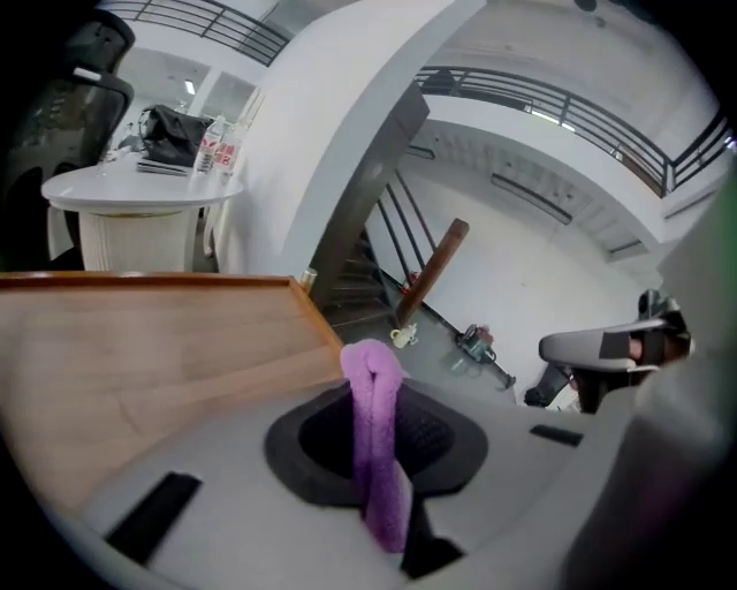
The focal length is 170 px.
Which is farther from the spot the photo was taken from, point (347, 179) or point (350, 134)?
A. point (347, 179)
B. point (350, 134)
A
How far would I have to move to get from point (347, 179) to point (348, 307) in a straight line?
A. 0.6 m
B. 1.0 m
B
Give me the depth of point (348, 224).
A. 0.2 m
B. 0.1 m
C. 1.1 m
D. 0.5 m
D
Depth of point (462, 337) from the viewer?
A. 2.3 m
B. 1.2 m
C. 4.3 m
A
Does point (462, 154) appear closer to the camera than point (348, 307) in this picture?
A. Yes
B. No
B
